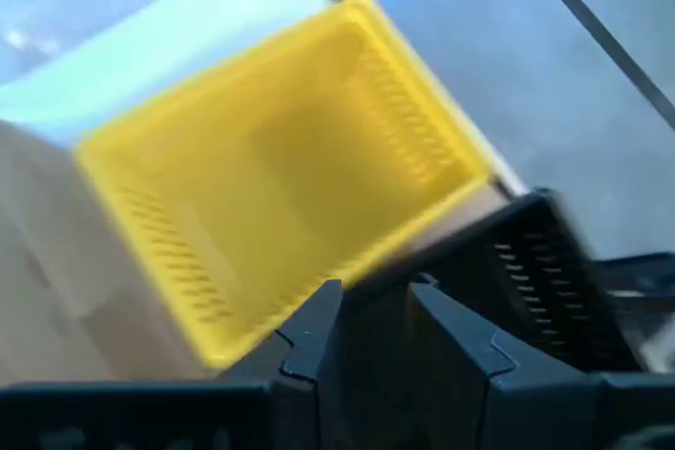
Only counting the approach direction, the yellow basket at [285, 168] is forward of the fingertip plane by 19.3 cm.
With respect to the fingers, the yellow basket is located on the left.
